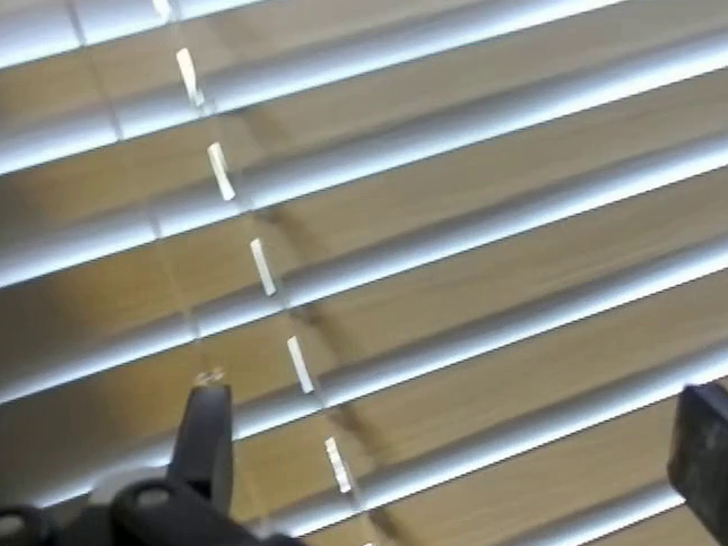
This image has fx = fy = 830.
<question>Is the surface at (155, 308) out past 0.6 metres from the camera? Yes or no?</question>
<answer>No.</answer>
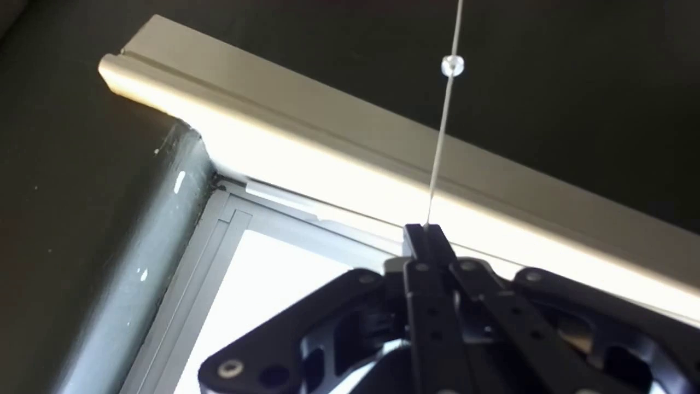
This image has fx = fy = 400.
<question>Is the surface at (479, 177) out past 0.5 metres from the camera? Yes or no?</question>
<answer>No.</answer>
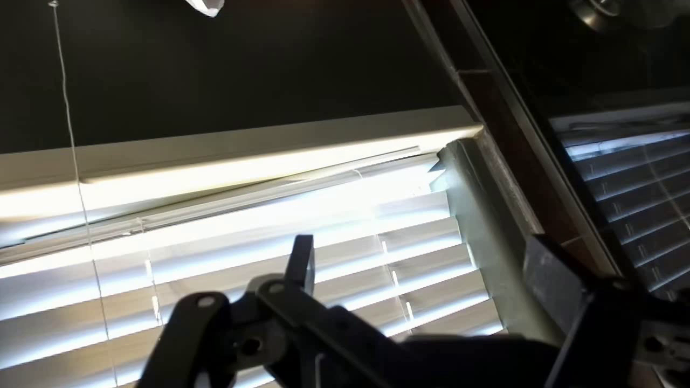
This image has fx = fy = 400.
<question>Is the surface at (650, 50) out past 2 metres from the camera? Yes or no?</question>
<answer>No.</answer>
